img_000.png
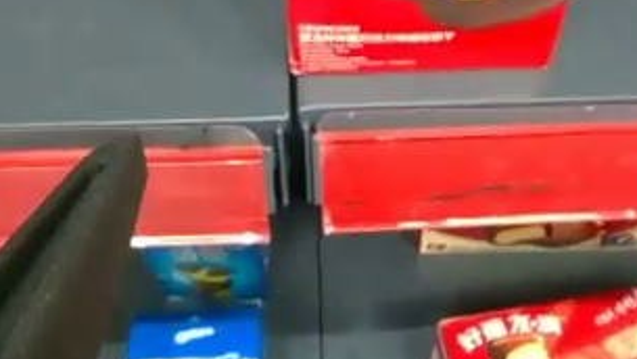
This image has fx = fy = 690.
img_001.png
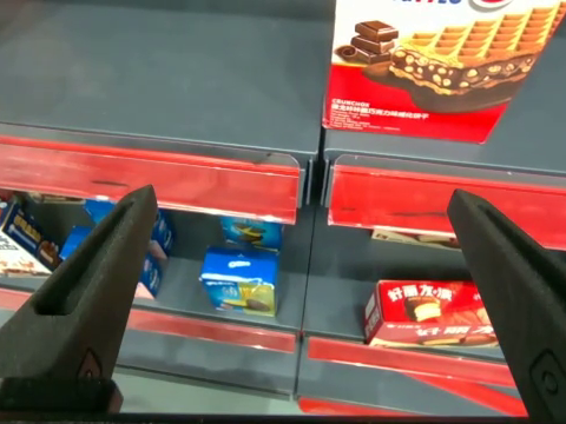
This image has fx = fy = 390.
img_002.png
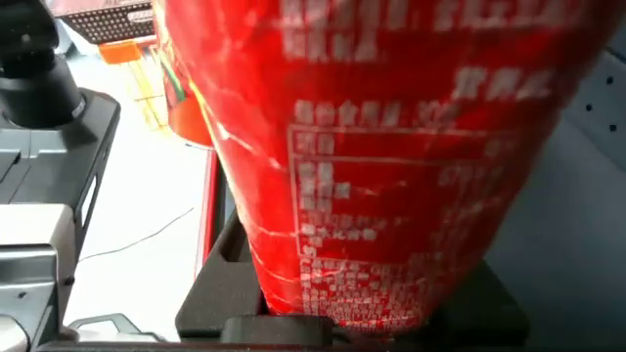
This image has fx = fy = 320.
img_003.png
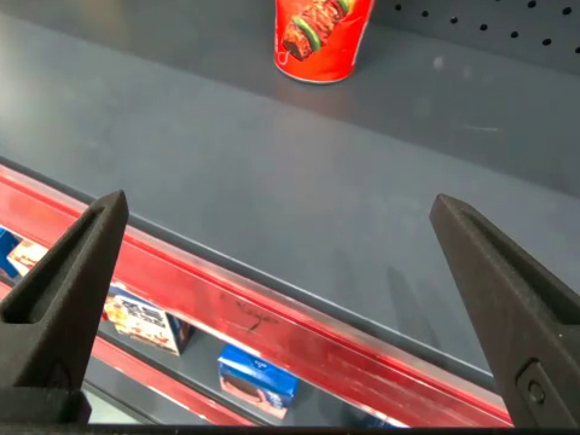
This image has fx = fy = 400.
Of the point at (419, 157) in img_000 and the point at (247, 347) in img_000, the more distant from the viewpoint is the point at (247, 347) in img_000.
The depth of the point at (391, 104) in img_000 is 23.5 cm.
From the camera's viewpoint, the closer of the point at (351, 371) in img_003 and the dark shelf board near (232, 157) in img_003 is the point at (351, 371) in img_003.
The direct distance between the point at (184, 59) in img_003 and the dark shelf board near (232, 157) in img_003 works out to 11.5 cm.
